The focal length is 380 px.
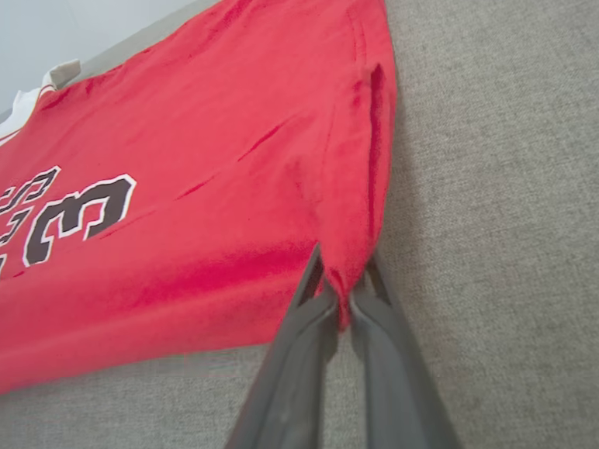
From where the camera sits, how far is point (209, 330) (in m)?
0.145

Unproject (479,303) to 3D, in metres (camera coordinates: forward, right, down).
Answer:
(0.105, 0.053, 0.023)

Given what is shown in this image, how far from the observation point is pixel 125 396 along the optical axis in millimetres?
151

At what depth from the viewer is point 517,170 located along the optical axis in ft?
0.387

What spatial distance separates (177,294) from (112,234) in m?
0.058

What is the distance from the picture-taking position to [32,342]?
18.2 cm

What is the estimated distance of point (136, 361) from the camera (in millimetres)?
160

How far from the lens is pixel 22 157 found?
0.318m

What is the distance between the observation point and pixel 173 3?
0.585 metres

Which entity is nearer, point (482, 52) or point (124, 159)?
point (482, 52)

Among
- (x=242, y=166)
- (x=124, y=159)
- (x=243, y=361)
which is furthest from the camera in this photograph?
(x=124, y=159)

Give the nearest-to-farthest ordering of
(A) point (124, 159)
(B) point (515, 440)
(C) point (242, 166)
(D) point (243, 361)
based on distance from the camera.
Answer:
(B) point (515, 440), (D) point (243, 361), (C) point (242, 166), (A) point (124, 159)

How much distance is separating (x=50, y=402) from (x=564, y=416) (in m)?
0.193

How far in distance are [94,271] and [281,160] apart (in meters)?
0.092

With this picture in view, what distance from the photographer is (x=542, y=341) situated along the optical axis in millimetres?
93

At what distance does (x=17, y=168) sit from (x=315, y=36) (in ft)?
0.811

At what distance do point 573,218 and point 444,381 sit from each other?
62 millimetres

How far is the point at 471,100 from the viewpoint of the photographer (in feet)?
0.462

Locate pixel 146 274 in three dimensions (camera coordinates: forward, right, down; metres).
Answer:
(0.161, -0.060, 0.020)

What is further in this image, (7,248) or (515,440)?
(7,248)

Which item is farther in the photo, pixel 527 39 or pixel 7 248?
pixel 7 248

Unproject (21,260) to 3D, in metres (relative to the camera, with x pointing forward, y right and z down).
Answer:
(0.231, -0.152, 0.020)

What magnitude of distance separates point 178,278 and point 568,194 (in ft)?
0.462
